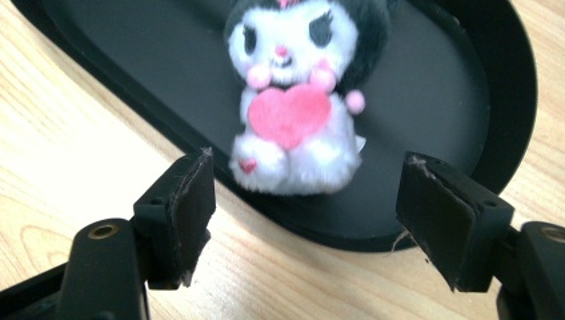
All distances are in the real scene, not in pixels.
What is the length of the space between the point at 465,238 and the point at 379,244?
0.080 metres

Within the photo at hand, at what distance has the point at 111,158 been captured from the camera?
0.162m

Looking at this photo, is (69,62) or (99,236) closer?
(99,236)

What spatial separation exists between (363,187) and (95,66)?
0.550ft

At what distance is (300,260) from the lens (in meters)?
0.154

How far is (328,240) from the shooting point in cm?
14.6

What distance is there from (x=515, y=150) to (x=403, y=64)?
69 mm

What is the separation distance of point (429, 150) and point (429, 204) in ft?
0.290

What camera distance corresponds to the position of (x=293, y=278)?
0.153m

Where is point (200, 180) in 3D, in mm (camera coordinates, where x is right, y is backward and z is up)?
(-24, -86, -6)

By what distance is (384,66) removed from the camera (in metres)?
0.162

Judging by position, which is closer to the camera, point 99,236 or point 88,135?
point 99,236

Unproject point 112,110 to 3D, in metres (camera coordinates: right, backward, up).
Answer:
(-0.097, -0.165, 0.029)

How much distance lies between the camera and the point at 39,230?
15.9 cm

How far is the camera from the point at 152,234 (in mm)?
67

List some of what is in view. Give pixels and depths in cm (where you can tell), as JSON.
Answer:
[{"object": "black oval tray", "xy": [468, 87], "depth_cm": 15.9}, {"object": "black-and-white plush toy", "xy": [293, 112]}]

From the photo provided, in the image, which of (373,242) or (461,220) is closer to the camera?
(461,220)

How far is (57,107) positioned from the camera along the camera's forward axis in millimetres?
166
